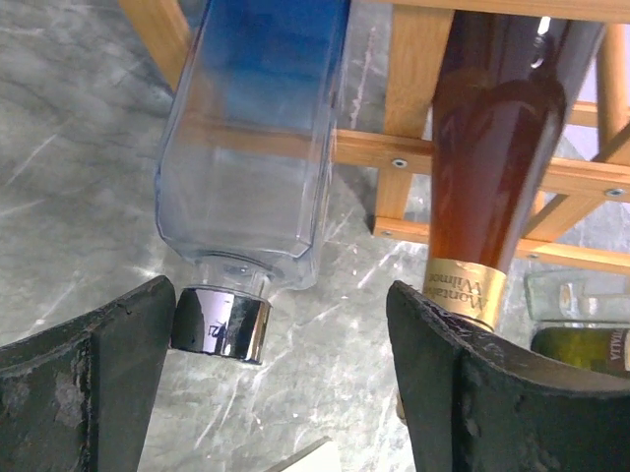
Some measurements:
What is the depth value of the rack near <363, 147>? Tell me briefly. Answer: The camera is 21.1 cm from the rack near <363, 147>.
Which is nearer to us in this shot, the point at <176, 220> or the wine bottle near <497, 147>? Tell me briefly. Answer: The point at <176, 220>, I think.
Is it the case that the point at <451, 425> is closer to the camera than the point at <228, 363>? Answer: Yes
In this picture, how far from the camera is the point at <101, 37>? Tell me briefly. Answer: It's 21.1 cm away.
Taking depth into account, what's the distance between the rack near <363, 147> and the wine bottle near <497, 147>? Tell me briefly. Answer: It comes to 6.8 cm.
